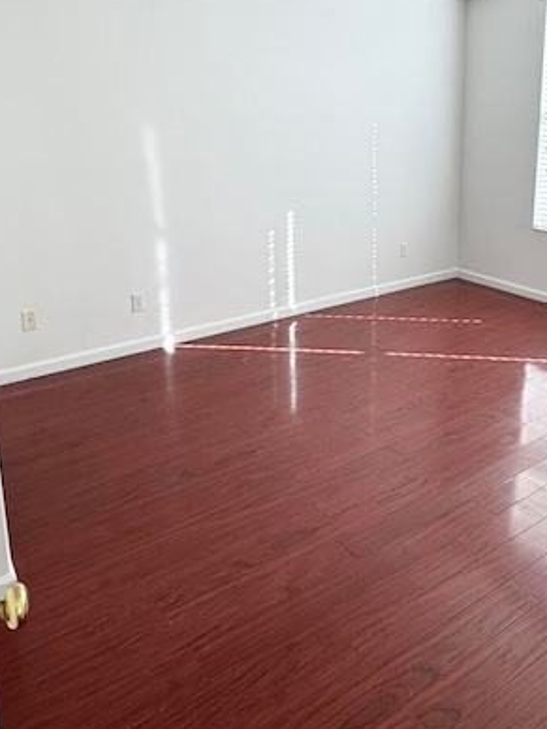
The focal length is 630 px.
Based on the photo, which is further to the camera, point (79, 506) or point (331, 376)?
point (331, 376)

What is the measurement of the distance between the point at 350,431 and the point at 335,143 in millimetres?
2204

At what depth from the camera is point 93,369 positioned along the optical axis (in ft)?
12.5

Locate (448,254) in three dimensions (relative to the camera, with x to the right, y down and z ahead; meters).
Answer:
(1.51, -0.98, 5.20)

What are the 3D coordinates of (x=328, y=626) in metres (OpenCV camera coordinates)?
(0.18, 0.72, 2.04)

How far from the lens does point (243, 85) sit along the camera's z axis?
3741 millimetres

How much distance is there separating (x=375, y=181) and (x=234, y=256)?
1.28 m

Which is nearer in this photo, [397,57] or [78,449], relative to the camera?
[78,449]

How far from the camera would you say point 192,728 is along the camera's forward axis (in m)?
1.80

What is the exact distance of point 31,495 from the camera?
275 centimetres

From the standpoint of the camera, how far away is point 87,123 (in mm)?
3373

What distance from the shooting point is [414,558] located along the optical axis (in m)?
2.27

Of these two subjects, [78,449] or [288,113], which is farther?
[288,113]

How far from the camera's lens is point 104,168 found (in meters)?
3.51

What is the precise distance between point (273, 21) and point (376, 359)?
224 centimetres

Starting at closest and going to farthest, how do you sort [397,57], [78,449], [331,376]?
[78,449], [331,376], [397,57]

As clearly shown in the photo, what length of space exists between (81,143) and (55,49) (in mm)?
504

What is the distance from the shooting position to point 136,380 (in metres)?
3.66

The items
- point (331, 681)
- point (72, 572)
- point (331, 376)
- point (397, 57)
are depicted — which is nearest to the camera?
point (331, 681)

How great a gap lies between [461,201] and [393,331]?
1.61m

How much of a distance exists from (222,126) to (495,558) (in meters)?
2.83

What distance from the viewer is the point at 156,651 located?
2018mm

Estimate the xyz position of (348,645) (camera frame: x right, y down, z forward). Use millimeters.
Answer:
(229, 749, 1977)
